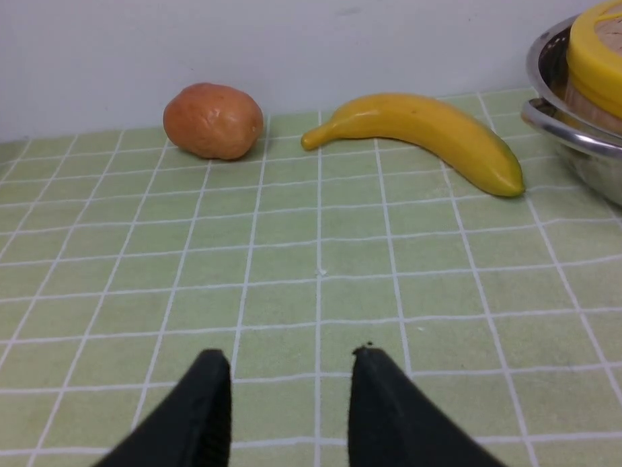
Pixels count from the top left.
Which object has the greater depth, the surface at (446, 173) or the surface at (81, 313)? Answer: The surface at (446, 173) is the more distant one.
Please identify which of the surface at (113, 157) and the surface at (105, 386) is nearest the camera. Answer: the surface at (105, 386)
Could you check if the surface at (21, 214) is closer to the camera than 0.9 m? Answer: yes
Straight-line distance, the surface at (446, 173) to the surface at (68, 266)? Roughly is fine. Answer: Somewhere around 0.28 m.
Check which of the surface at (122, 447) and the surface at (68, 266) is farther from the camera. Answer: That's the surface at (68, 266).
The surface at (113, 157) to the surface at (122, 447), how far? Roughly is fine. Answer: The distance is about 0.47 m.
